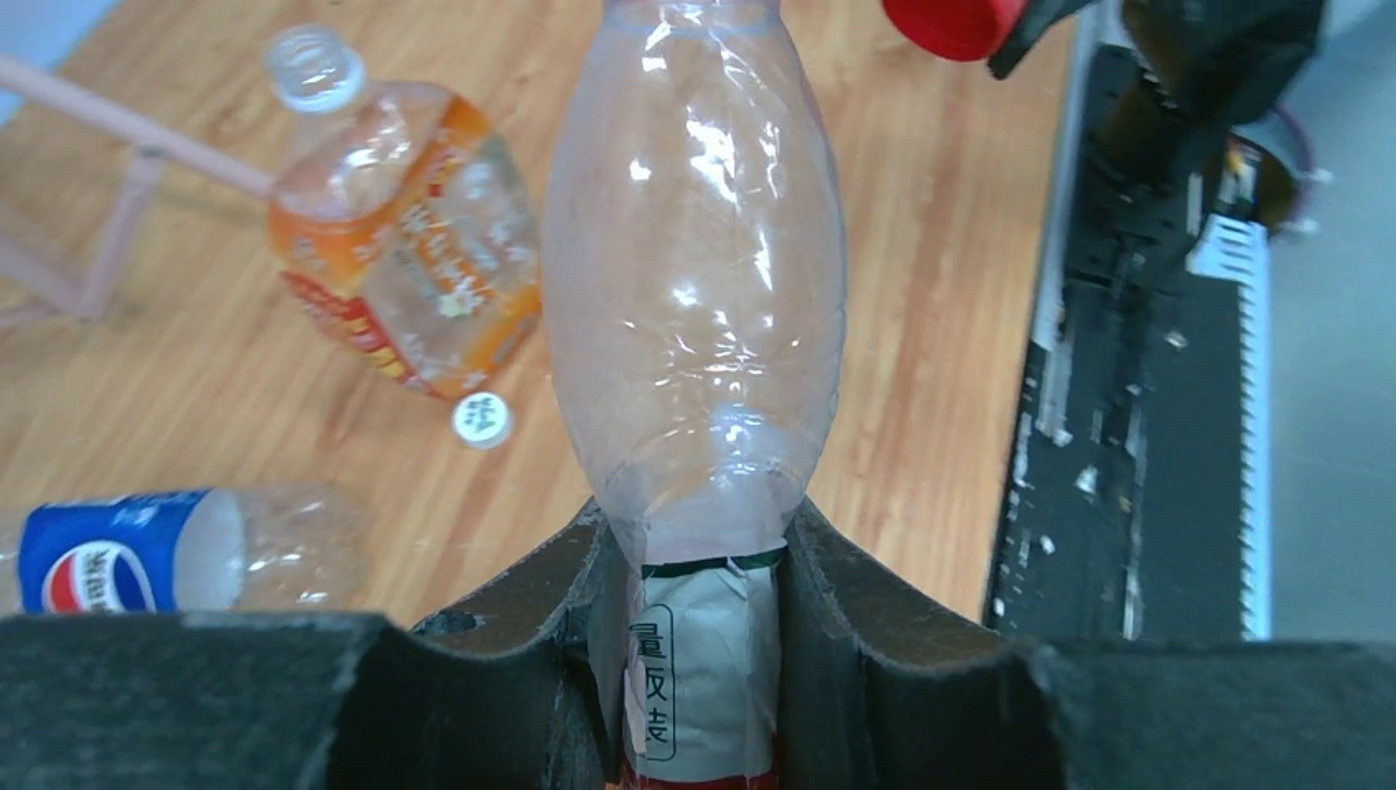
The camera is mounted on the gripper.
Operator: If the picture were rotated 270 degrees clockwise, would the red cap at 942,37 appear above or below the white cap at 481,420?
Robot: above
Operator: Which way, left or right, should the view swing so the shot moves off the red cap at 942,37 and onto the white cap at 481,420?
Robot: left
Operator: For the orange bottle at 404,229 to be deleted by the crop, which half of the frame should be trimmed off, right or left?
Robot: left
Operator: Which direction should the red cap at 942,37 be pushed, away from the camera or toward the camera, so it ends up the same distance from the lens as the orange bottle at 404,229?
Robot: away from the camera
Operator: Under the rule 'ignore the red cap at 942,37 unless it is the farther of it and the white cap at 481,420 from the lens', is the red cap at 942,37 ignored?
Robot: yes
